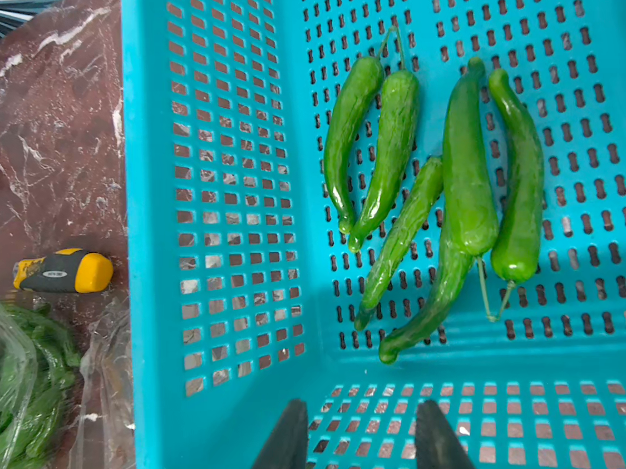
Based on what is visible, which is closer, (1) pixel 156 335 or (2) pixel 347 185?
(1) pixel 156 335

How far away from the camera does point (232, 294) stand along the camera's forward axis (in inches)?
8.07

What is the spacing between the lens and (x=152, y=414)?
0.172 meters

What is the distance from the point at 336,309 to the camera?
0.244 meters

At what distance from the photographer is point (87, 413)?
367mm

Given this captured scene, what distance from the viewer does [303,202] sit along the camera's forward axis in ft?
0.838

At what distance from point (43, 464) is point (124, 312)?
6.26 inches

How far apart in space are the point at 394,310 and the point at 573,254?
102mm

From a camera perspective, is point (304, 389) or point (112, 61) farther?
point (112, 61)

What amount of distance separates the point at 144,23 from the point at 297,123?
10.5 centimetres

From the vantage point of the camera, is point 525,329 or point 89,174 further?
point 89,174

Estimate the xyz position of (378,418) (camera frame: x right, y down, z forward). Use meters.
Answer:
(0.033, 0.082, 0.184)

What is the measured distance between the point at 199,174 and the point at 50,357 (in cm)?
24.8

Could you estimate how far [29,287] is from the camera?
39.2cm

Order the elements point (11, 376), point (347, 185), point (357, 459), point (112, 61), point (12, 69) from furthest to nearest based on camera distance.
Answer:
point (12, 69)
point (112, 61)
point (11, 376)
point (347, 185)
point (357, 459)

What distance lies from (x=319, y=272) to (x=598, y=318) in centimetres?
15.7

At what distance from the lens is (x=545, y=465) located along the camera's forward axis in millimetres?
133

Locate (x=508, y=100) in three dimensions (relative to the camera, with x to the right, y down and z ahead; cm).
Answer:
(10.3, -6.5, 18.1)

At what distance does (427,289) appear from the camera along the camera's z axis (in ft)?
0.697

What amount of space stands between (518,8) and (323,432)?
23.7 centimetres

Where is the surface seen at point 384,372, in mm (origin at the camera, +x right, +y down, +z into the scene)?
(42, 73, 218)

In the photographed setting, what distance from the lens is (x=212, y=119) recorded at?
21.3cm

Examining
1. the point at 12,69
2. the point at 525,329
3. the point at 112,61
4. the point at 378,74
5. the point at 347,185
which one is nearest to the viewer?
the point at 525,329
